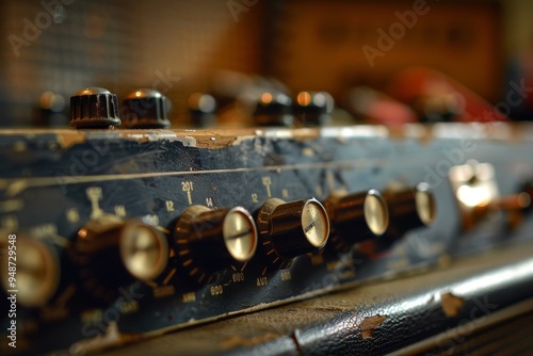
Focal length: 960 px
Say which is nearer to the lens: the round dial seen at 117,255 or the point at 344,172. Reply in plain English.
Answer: The round dial seen at 117,255 is nearer the lens.
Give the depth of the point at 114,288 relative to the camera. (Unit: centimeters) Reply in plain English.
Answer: 26.9 cm, roughly.
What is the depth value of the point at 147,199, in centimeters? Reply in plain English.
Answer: 28.9 cm from the camera.
